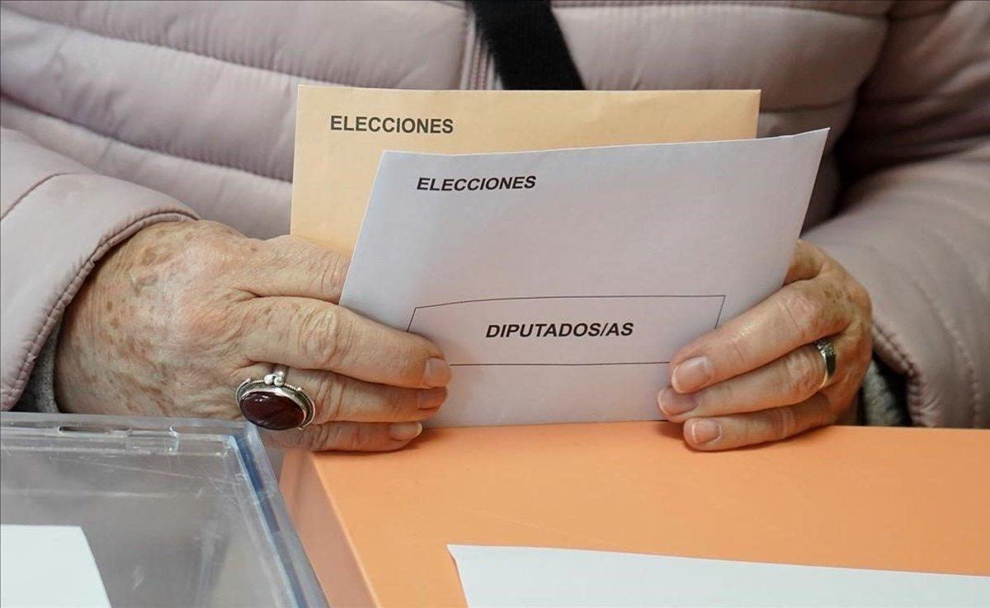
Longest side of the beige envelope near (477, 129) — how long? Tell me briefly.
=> About 6.6 in.
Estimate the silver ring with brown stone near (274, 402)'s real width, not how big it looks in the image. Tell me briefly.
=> Roughly 1.1 in.
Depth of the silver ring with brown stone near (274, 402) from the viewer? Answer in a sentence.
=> It's roughly 20.9 in from the lens.
